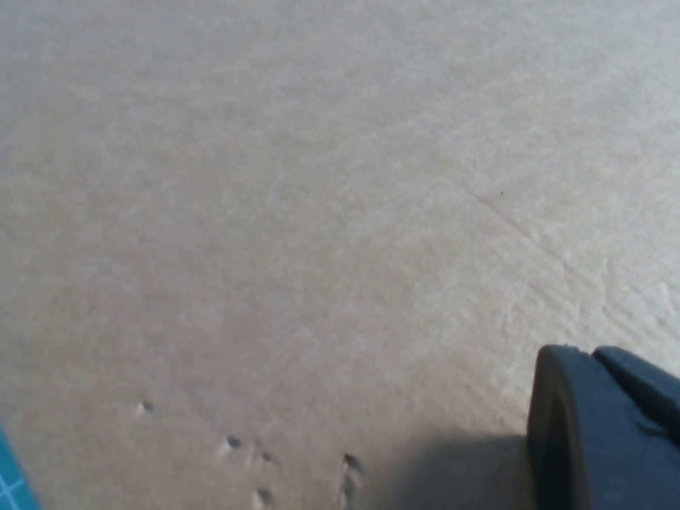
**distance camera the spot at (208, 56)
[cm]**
19.2 centimeters

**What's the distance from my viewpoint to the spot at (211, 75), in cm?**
18.6 centimeters

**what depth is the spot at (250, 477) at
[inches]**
4.4 inches

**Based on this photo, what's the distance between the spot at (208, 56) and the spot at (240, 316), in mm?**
95 millimeters

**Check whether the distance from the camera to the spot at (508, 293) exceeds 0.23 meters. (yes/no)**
no

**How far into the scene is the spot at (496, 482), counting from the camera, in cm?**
11.4 centimeters

